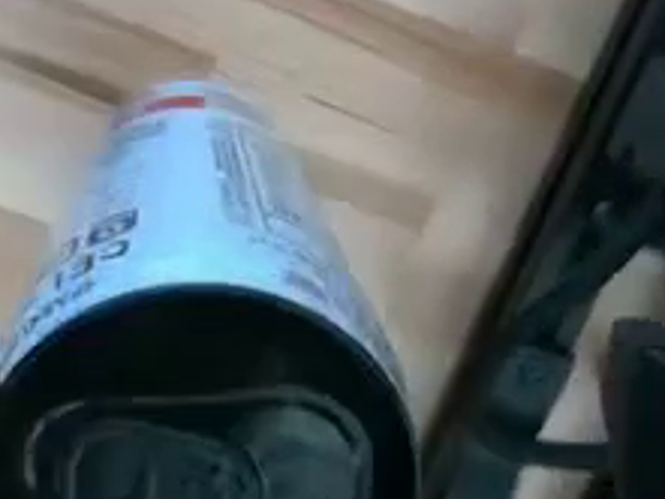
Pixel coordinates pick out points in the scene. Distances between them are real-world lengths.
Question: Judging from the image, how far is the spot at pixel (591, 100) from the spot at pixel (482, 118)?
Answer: 29 mm

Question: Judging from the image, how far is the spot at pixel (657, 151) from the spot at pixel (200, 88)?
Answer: 111 mm

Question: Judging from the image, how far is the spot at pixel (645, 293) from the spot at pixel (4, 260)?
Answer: 185 mm

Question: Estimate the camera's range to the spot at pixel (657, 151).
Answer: 242 mm

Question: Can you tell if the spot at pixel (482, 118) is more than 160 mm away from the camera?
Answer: yes

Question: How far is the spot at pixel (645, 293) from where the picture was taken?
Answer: 298 mm

